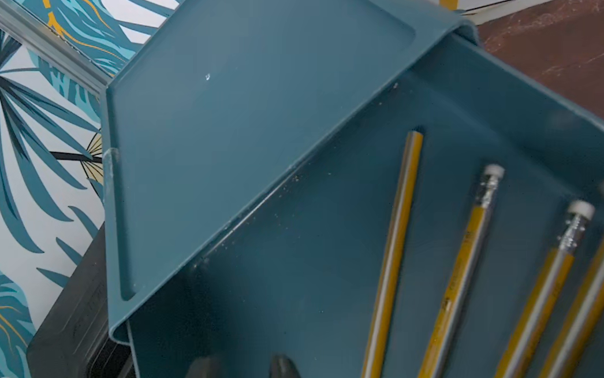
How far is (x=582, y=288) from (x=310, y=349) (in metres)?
0.108

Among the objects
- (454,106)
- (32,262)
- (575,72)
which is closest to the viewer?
(454,106)

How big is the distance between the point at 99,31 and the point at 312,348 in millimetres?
539

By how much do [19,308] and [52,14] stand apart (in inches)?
15.63

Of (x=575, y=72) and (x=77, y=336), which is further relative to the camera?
(x=77, y=336)

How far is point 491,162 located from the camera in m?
0.188

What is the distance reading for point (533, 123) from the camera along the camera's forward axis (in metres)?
0.153

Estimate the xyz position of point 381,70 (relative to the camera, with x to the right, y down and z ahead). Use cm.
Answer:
(2.9, -4.3, 15.3)

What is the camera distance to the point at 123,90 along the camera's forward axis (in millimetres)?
278

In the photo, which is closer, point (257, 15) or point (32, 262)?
point (257, 15)

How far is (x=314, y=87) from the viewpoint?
0.170 metres

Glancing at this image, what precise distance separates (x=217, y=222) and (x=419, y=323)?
0.307 ft

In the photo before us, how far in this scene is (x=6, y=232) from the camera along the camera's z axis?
1.609 feet

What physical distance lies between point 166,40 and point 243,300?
18.1 centimetres

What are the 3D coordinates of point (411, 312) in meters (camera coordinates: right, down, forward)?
(0.045, 0.048, 0.181)

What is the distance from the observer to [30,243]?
1.700 ft

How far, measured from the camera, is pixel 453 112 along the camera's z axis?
0.204 meters

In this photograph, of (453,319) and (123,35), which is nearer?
(453,319)

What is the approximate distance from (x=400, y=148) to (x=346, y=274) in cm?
6.6

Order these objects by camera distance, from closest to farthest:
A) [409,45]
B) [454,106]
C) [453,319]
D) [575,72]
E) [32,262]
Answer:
1. [409,45]
2. [453,319]
3. [454,106]
4. [575,72]
5. [32,262]

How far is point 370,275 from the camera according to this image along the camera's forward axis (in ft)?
0.640

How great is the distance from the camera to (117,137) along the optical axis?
0.251 meters

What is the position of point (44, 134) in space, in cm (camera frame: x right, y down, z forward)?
(-39.9, -7.7, 54.4)
